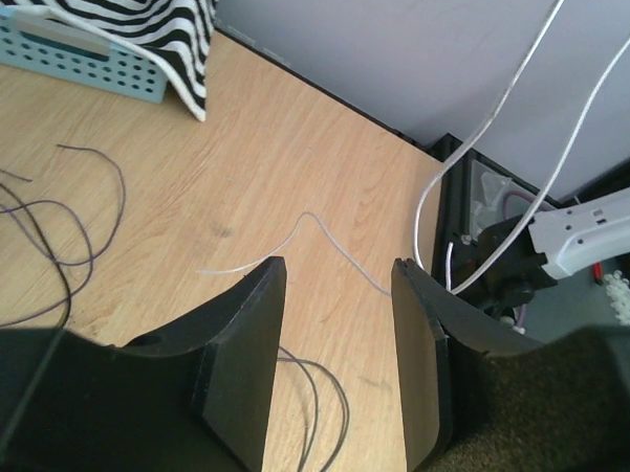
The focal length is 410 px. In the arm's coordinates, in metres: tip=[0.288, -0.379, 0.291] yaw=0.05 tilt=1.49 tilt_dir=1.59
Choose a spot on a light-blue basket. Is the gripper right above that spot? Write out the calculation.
Light-blue basket: pixel (40, 45)
Going straight down, the gripper lands at: (196, 407)
Error right in the image ≈ -0.224 m
Error up in the image ≈ 0.310 m
Image right, in the arm's axes = (cos(yaw), sin(yaw)) = (cos(0.05), sin(0.05)) = (0.999, 0.050)
Image up, in the arm's axes = (-sin(yaw), cos(yaw)) = (-0.050, 0.999)
Move = error right · image right + error up · image up = -0.224 · (0.999, 0.050) + 0.310 · (-0.050, 0.999) = (-0.239, 0.298) m
Goal = tip + move = (0.288, -0.379) + (-0.239, 0.298) = (0.049, -0.081) m
Distance to move = √((-0.239)² + 0.298²) = 0.382 m
Lined up (within 0.02 m)? 0.382 ≥ 0.02, so no
